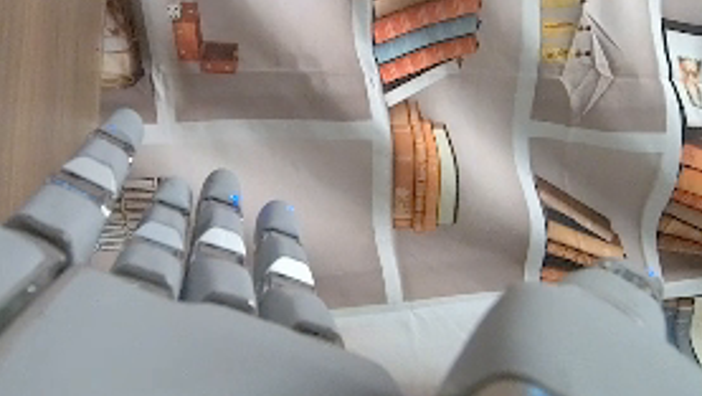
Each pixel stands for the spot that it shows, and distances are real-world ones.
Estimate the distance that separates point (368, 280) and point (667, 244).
13.1 in
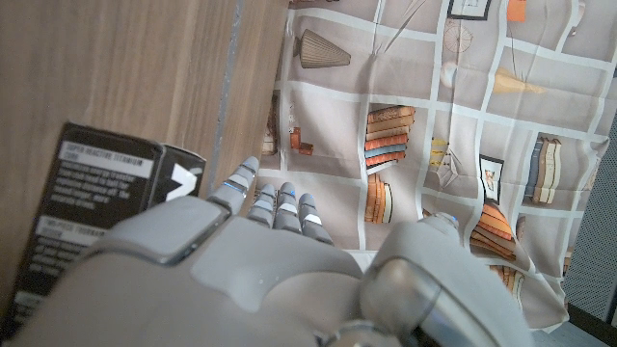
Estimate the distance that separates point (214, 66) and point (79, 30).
4.9 in
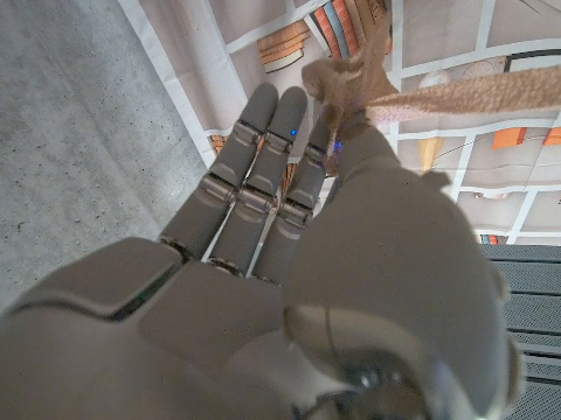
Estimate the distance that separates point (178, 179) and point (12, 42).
17.2 in
